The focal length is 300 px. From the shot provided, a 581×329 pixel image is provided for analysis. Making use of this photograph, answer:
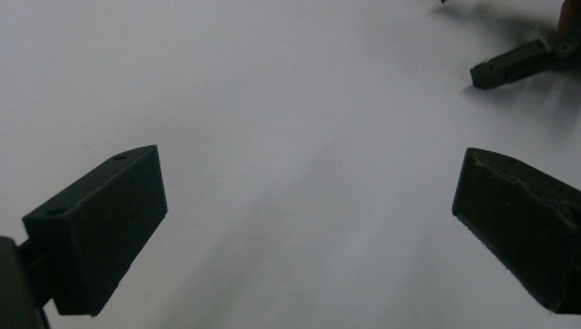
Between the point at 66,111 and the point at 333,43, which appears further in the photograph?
the point at 333,43

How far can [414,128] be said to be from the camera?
192 mm

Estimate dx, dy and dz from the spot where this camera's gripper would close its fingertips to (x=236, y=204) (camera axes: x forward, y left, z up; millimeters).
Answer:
(46, 33, -25)

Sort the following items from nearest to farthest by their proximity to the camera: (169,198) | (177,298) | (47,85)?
1. (177,298)
2. (169,198)
3. (47,85)

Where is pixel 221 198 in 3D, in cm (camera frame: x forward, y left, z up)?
(15.5, 3.6, -1.7)

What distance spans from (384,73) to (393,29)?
0.053m

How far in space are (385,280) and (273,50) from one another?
6.45 inches

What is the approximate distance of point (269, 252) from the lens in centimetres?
14.4

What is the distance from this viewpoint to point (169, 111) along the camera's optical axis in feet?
0.580

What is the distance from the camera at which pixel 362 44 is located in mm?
224

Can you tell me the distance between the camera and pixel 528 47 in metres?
0.187

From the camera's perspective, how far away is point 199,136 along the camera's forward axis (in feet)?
0.561

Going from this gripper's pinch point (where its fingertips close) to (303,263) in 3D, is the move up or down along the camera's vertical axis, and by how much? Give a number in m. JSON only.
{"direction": "down", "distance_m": 0.053}

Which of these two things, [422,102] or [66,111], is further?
[422,102]

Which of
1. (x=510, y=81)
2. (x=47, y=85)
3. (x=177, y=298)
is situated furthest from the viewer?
(x=510, y=81)

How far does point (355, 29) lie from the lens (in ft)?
0.760

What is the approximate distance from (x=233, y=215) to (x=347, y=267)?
6.2 cm

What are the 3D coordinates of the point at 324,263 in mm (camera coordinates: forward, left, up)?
(145, -16, -48)

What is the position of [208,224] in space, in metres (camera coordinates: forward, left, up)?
(0.148, 0.041, -0.030)

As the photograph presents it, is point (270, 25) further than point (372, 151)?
Yes

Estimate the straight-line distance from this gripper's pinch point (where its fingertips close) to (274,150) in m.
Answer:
0.066

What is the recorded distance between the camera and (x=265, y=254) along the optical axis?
14.4 centimetres

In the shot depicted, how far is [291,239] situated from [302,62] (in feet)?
0.407

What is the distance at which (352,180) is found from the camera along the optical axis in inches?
6.65

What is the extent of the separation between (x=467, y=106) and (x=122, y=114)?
22.6 centimetres

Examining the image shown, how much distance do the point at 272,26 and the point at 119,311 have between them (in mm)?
201

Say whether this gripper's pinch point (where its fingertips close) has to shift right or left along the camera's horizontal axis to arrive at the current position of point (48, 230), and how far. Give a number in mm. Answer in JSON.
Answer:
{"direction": "left", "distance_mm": 51}
